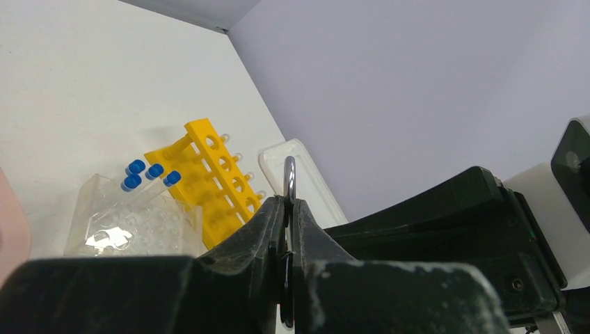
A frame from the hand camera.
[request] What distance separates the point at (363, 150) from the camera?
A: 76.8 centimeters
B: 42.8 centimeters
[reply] A
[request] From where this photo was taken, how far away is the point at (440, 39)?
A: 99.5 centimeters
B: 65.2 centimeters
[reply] B
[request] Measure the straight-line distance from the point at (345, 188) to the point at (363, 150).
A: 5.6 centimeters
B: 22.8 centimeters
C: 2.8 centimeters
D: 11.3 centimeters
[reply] D
